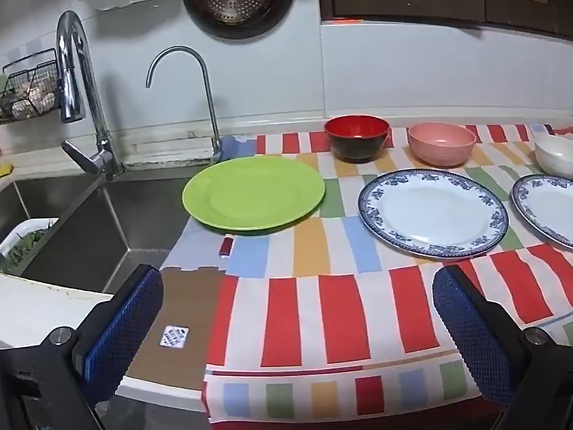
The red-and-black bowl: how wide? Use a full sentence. In reality, the red-and-black bowl is 9.3 centimetres wide.
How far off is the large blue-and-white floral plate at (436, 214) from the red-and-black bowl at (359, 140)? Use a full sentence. Going straight from the red-and-black bowl at (359, 140) to the large blue-and-white floral plate at (436, 214) covers 17.0 centimetres.
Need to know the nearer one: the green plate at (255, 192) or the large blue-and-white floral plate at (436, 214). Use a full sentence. Measured from the camera, the closer of the green plate at (255, 192) and the large blue-and-white floral plate at (436, 214) is the large blue-and-white floral plate.
